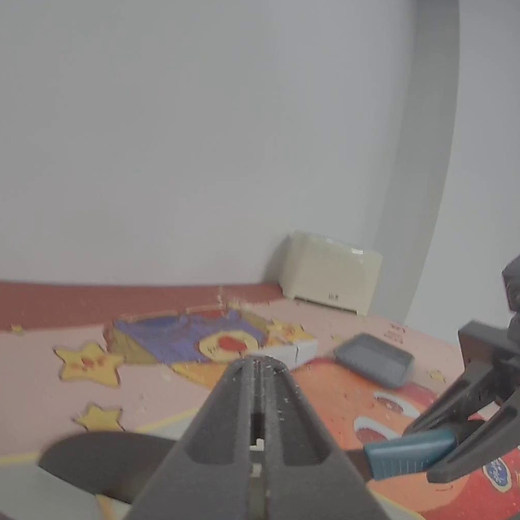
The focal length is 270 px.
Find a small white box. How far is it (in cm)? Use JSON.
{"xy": [325, 271], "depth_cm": 61.8}
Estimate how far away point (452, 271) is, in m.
1.002
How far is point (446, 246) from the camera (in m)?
1.015
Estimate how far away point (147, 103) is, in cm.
36.8
